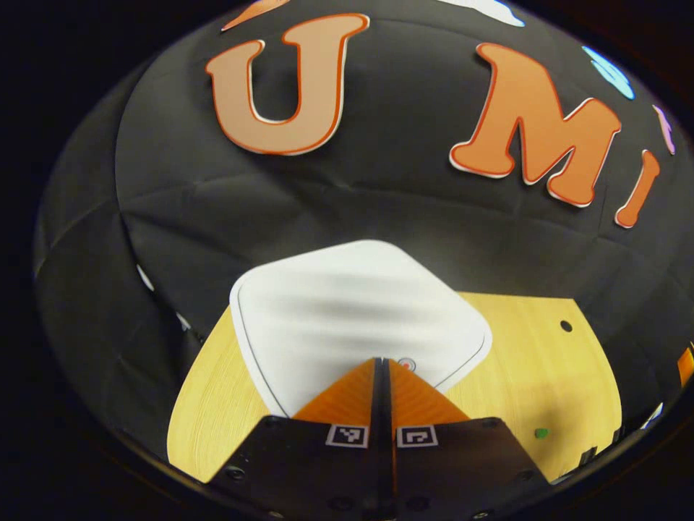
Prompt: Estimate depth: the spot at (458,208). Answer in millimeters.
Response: 426 mm

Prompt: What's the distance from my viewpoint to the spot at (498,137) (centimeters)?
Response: 29 cm

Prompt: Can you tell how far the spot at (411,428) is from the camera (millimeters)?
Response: 63 mm

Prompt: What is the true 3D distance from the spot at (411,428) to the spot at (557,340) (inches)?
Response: 30 in

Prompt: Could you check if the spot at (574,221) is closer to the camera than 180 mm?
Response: no

